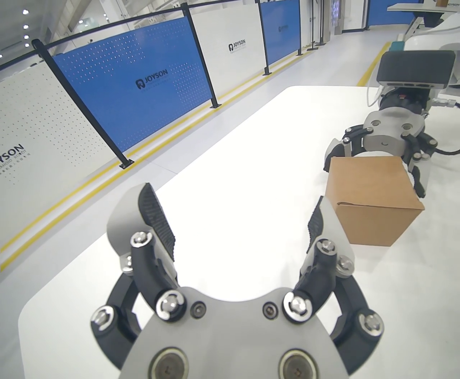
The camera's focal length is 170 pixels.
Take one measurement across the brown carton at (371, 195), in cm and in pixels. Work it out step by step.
True size ≈ 11.3 cm
Edges: (353, 157), (394, 242)
Size in pixels = √((394 - 353)² + (242 - 157)²) = 94 px
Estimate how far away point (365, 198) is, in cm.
17.4
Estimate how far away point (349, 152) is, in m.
0.257
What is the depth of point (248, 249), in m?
0.251
